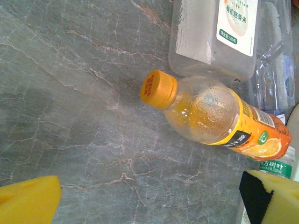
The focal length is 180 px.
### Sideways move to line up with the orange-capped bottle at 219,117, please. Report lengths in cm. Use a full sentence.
Lining my fingers up with the orange-capped bottle at 219,117 takes a sideways move of 6.2 cm right.

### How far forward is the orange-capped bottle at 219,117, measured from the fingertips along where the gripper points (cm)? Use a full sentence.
In the gripper's forward direction, the gap from the tips to the orange-capped bottle at 219,117 measures 7.5 cm.

